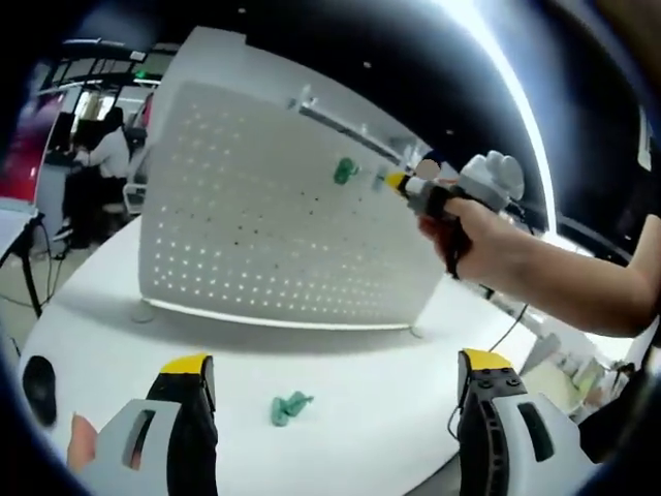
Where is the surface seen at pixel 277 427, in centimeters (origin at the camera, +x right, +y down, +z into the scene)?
(-7.2, 22.2, 20.8)

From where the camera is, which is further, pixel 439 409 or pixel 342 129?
pixel 342 129

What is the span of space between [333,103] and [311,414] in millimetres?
3135

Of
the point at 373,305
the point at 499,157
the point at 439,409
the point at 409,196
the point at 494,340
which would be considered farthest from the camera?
the point at 494,340

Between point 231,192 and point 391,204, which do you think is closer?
point 231,192

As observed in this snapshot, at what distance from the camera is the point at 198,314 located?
1.105 feet

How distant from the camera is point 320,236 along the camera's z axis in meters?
0.377

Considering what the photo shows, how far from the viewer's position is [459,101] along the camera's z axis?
1941mm

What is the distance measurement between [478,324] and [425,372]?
2.284 feet

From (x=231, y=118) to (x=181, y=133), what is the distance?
7.8cm

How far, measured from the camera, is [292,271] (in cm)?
38.2

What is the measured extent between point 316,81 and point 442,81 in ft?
5.237

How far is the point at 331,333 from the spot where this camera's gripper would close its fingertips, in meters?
0.364

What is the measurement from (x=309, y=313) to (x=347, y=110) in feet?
9.825

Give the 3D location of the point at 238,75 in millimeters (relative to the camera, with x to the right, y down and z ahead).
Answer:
(-1153, -2122, 1804)

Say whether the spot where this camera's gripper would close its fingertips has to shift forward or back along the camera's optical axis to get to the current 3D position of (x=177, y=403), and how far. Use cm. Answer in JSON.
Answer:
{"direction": "back", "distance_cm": 7.4}

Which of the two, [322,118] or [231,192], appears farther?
[322,118]

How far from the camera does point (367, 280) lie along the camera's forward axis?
1.526 feet

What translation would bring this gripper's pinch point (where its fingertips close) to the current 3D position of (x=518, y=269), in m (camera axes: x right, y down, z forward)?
(0.157, -0.037, 0.011)

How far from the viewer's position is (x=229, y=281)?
34.0cm

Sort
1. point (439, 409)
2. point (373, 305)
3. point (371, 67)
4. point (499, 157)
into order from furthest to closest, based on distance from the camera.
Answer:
point (371, 67)
point (373, 305)
point (439, 409)
point (499, 157)

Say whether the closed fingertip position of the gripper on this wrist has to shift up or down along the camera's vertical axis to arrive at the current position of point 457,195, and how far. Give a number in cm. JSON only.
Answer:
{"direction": "up", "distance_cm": 11.4}

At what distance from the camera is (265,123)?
0.265 metres

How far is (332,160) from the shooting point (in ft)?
1.081

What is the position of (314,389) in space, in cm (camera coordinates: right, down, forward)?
(-3.1, 21.5, 29.9)

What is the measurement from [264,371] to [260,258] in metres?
0.183

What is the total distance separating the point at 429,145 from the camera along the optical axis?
3184mm
